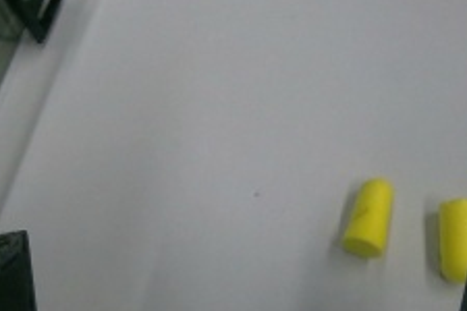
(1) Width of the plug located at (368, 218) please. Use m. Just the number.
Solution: 0.012
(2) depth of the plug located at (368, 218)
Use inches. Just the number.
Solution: 5.4
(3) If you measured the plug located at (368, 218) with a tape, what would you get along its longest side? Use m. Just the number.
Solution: 0.026
